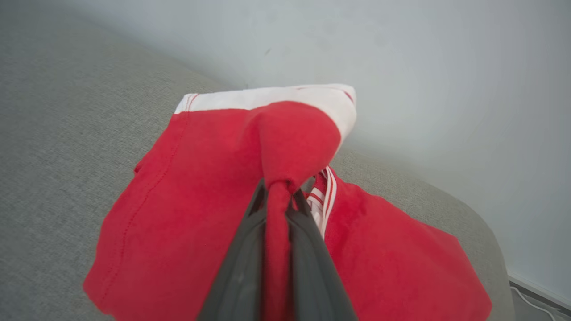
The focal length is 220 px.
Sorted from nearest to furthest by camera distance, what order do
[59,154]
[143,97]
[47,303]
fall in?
[47,303], [59,154], [143,97]

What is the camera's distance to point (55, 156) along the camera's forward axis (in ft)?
0.420

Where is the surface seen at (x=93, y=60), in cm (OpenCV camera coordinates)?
(-15.0, -7.7, 16.5)

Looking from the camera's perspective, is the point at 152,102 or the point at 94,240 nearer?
the point at 94,240

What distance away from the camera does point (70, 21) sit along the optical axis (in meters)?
0.175

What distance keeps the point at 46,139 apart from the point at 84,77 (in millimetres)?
55

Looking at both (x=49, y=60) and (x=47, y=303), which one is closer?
(x=47, y=303)

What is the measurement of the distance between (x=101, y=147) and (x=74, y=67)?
7.4 cm

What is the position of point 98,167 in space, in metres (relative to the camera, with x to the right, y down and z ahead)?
(-0.117, 0.005, 0.135)

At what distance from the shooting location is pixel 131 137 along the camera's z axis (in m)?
0.150

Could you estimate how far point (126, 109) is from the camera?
0.157 meters

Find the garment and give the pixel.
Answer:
[201,178]

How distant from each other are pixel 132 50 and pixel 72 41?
0.043m

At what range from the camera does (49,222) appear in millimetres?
115

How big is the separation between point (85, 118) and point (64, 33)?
0.090m

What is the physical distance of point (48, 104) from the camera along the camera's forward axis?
138mm

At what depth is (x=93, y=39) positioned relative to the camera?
174 millimetres

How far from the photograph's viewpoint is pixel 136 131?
153 millimetres
